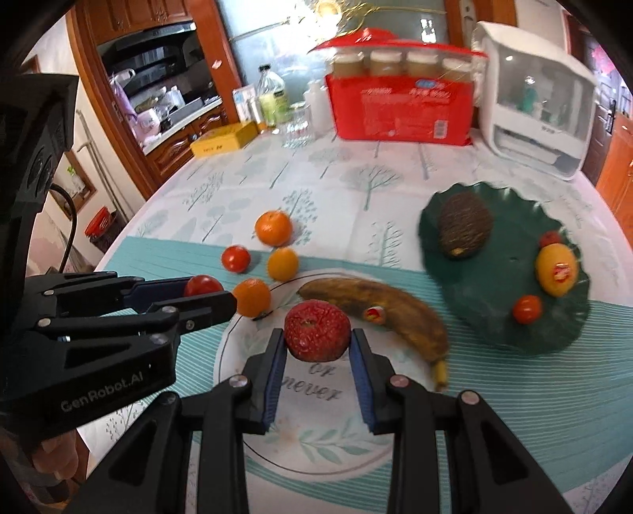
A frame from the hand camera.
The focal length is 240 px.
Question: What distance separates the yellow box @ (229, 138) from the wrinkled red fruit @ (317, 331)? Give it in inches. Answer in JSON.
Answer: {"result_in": 24}

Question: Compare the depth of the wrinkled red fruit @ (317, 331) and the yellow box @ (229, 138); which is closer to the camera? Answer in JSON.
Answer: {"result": "wrinkled red fruit"}

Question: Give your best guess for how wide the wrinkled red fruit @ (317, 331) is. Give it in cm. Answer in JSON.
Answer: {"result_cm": 3}

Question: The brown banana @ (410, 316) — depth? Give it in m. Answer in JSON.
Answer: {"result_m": 0.18}

